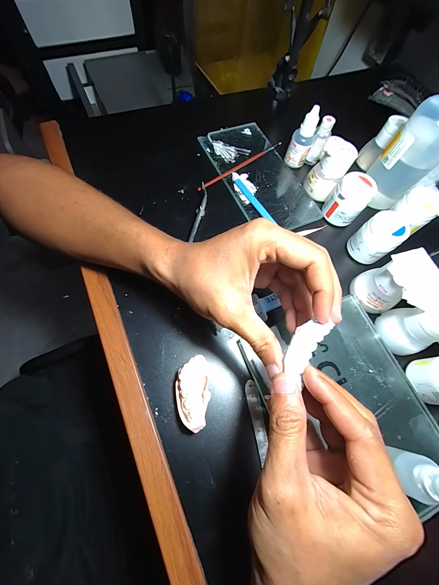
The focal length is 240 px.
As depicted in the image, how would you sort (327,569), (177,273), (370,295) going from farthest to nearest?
(370,295) → (177,273) → (327,569)

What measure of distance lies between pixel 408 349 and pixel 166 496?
273 mm

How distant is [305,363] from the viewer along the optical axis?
169 mm

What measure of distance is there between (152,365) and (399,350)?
263mm

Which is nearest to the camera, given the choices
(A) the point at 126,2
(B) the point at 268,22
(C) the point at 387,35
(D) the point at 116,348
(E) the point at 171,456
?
(E) the point at 171,456

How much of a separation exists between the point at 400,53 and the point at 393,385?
0.642 meters

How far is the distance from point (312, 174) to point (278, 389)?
292 millimetres

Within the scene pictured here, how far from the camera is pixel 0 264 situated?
3.485 ft

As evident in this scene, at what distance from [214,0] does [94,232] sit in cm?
88.6

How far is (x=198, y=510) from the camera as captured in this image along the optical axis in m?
0.202

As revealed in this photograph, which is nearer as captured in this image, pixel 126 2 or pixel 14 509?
pixel 14 509

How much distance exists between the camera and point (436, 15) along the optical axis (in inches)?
16.95

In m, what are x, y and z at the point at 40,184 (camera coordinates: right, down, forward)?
(-0.168, -0.101, 0.228)

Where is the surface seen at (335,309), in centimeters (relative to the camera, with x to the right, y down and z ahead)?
(8.7, 1.2, 18.1)

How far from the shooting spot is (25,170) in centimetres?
22.9

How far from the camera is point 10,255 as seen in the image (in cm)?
105.7

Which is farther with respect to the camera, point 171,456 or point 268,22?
point 268,22

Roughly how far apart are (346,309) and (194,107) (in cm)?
41.7

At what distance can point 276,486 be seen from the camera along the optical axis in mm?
132

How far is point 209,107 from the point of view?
0.440 meters

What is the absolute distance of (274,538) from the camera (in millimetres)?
129

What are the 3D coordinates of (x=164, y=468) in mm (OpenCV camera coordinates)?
(-47, 152, 209)

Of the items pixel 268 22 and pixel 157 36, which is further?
pixel 157 36
